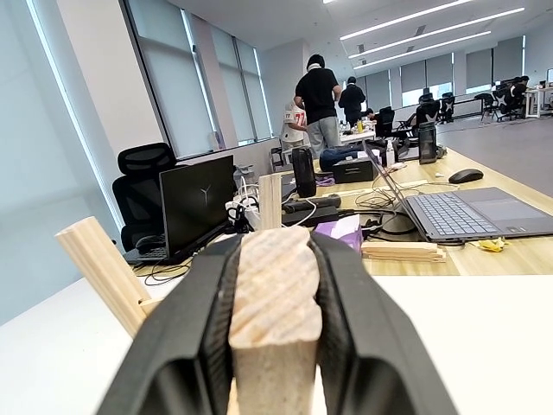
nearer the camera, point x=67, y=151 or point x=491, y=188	point x=491, y=188
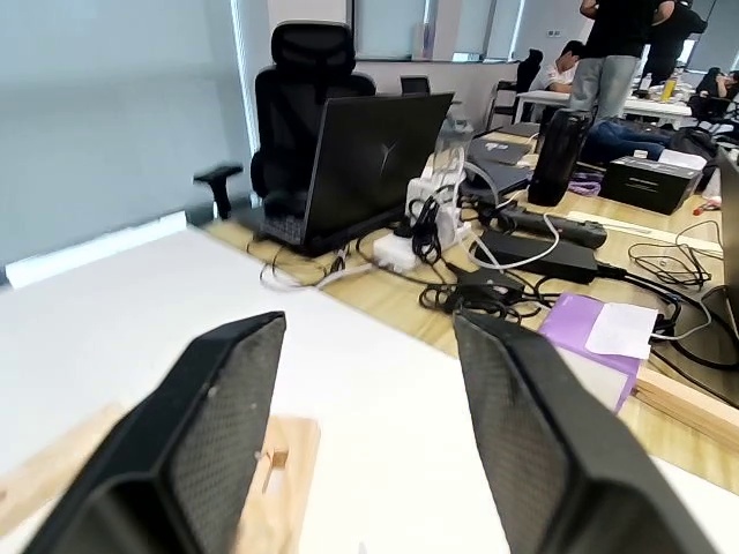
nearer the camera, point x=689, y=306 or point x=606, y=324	point x=606, y=324
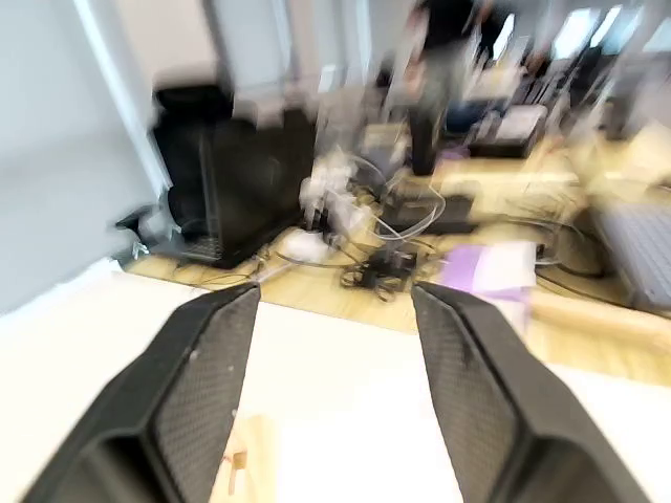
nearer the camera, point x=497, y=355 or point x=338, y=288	point x=497, y=355
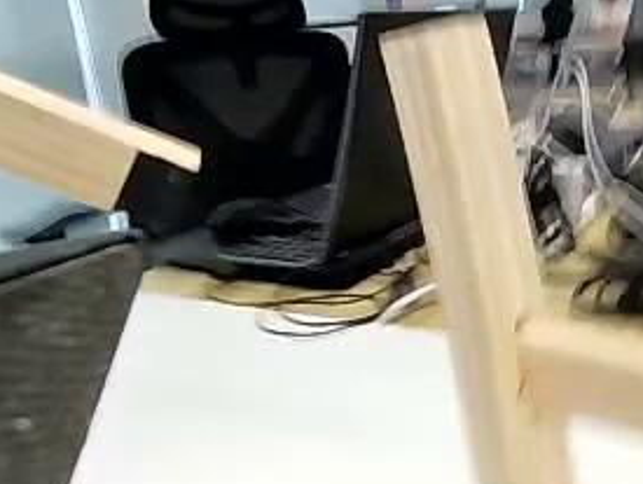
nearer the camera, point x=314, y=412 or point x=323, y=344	point x=314, y=412
